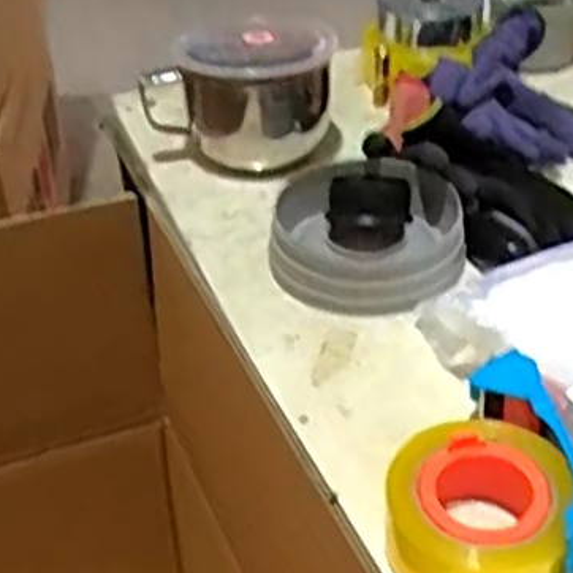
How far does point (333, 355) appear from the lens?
750mm

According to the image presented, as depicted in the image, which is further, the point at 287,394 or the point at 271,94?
the point at 271,94

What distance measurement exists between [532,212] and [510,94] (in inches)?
6.59

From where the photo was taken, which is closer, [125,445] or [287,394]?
[287,394]

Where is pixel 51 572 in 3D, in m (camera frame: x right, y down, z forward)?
(-0.232, 0.281, 1.029)

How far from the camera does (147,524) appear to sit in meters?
1.03

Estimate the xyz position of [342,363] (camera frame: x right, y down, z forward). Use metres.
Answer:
(0.040, 0.055, 0.746)

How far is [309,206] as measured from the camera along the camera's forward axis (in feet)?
2.73

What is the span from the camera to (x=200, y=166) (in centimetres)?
93.6

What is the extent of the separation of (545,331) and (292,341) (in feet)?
0.61

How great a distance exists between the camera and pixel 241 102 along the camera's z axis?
89.0cm

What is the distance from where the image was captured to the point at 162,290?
2.780 feet

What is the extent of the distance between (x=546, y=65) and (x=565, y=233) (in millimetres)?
331

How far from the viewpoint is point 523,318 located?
0.69 metres

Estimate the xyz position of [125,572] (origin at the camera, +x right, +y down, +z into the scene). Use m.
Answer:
(-0.164, 0.291, 1.065)

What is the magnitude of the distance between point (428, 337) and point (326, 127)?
0.26 m

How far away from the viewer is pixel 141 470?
3.197 ft

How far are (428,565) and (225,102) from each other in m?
0.46

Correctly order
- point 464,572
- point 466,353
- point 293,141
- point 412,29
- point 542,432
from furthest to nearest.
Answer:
point 412,29 → point 293,141 → point 466,353 → point 542,432 → point 464,572

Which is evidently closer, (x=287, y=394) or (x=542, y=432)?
(x=542, y=432)

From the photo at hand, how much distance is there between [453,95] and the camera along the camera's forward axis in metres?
0.92

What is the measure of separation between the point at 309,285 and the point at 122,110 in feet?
0.99

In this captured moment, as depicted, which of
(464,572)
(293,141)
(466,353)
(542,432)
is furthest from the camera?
(293,141)
